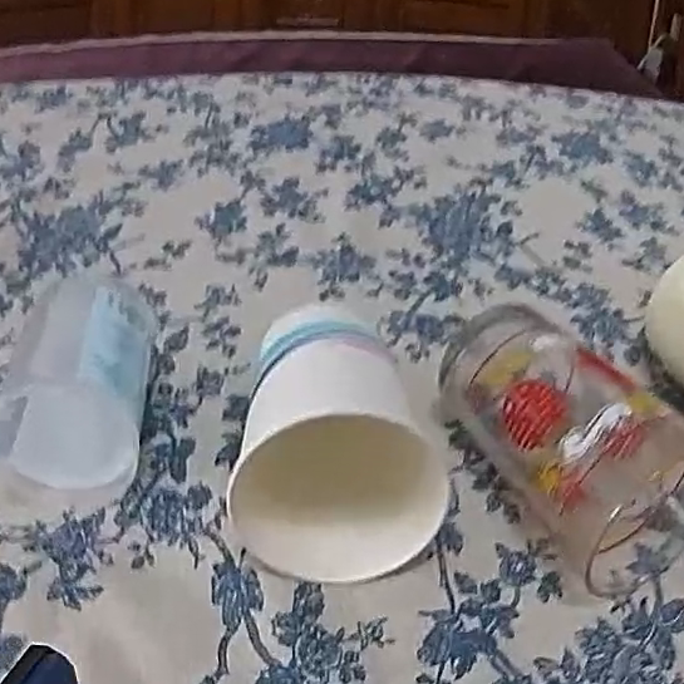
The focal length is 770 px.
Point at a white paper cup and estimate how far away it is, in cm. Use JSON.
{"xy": [340, 486], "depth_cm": 24.3}
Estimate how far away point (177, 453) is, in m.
0.295
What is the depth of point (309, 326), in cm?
27.3
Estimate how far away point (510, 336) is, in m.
0.281
